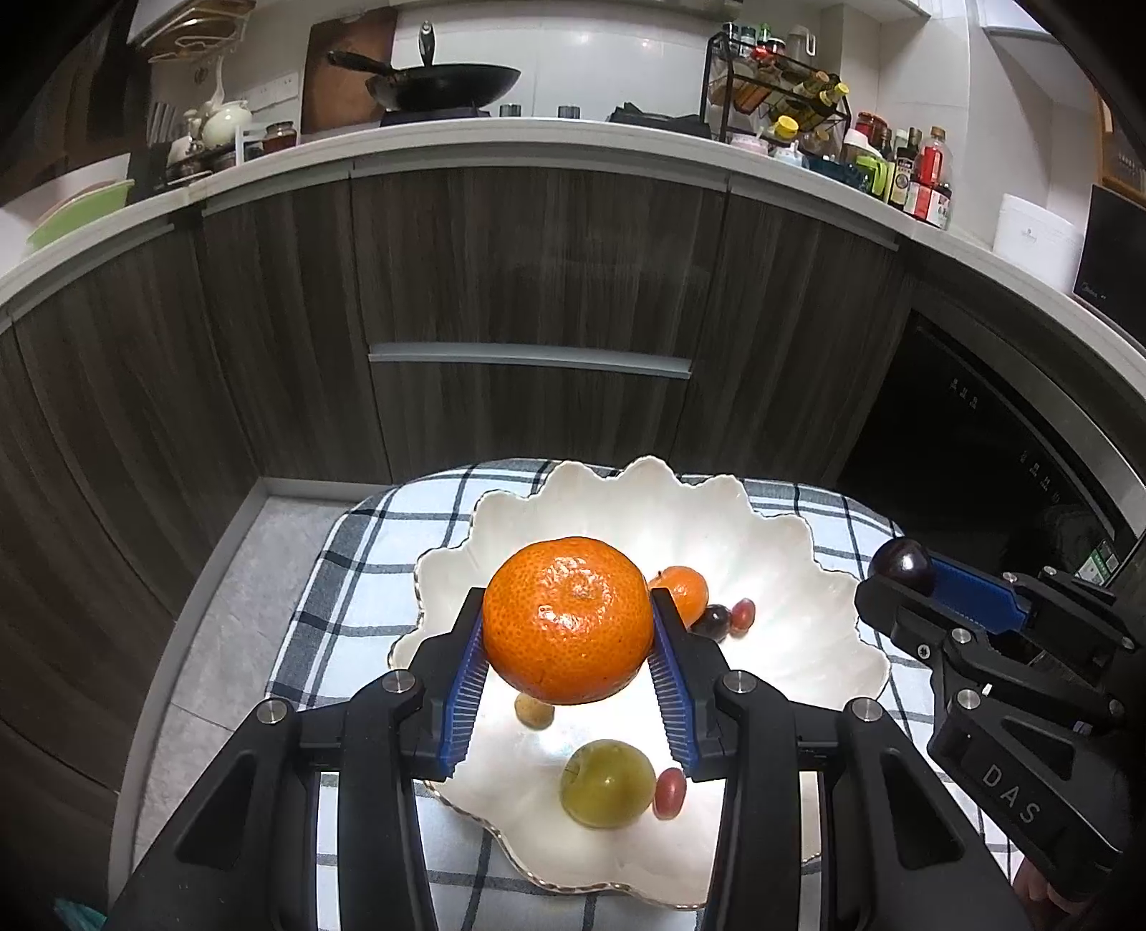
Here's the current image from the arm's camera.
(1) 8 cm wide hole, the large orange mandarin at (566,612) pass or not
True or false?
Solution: true
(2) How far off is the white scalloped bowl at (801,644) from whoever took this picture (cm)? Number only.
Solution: 26.0
